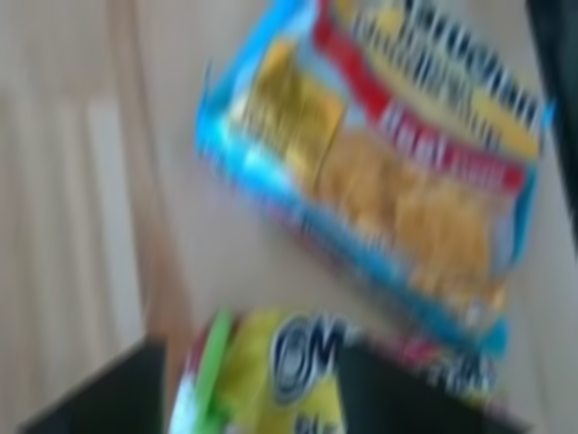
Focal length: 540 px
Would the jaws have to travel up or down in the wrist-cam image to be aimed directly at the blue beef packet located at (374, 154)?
up
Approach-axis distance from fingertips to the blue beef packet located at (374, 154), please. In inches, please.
2.8
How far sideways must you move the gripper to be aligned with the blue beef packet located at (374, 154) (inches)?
1.6 to the right
